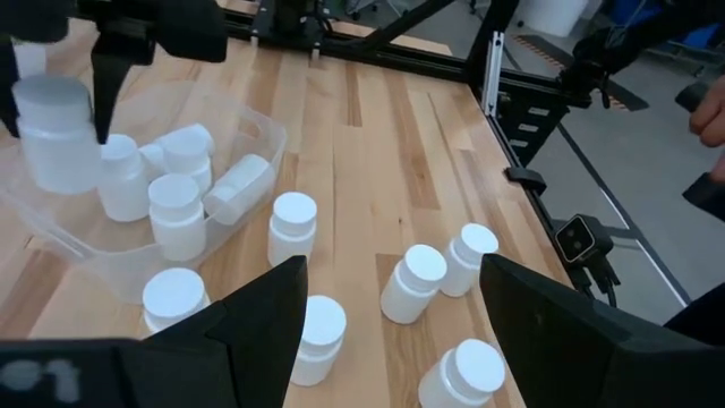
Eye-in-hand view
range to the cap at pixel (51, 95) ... 215 mm
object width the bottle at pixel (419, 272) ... 37 mm
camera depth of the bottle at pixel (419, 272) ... 287 mm
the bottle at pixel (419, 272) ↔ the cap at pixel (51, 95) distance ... 266 mm
